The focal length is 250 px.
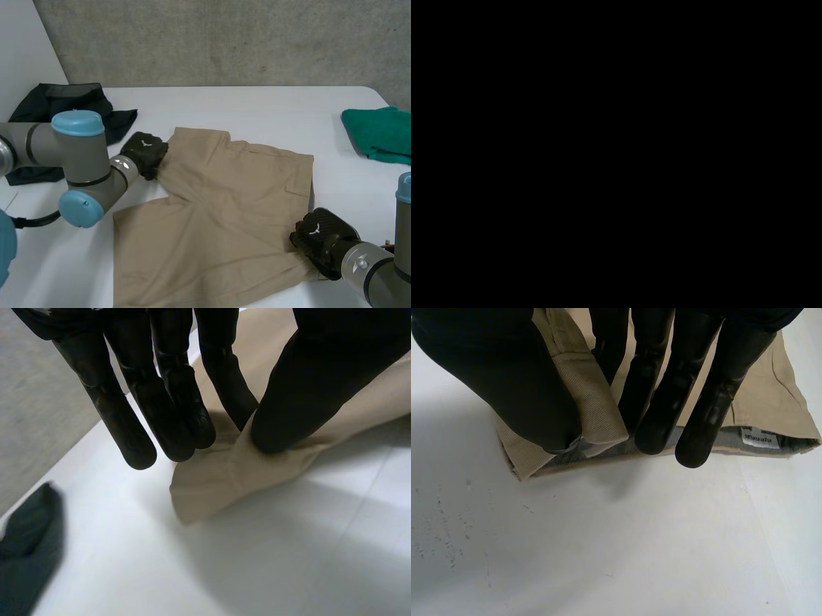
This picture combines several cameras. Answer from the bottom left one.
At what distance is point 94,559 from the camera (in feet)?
0.651

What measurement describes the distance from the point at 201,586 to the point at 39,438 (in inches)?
19.72

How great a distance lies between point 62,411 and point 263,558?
52.3cm

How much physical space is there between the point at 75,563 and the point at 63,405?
1.309 ft

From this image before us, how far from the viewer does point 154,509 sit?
198 millimetres

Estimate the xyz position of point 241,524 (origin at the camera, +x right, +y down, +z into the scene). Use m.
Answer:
(0.020, 0.034, 0.142)

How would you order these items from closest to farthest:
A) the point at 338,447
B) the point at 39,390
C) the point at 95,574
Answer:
the point at 338,447, the point at 95,574, the point at 39,390

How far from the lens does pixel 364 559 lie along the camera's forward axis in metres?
0.098

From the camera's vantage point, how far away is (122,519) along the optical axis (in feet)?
0.709

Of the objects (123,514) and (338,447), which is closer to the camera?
(338,447)

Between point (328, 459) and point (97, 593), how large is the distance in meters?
0.172

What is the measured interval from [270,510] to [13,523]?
0.918 feet

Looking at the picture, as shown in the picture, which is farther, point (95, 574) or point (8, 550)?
point (8, 550)

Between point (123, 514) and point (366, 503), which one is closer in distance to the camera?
point (366, 503)

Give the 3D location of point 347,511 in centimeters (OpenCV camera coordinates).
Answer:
(6.4, 2.1, 11.4)

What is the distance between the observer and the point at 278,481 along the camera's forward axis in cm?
14.7

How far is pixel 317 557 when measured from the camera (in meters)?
0.108

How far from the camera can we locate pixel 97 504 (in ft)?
0.852

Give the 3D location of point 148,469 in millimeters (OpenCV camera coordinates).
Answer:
(-56, 6, 248)

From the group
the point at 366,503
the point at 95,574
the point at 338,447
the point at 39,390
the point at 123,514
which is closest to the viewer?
the point at 366,503

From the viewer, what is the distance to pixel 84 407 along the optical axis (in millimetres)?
529

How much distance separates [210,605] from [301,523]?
0.059m

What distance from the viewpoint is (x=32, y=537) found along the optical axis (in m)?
0.261
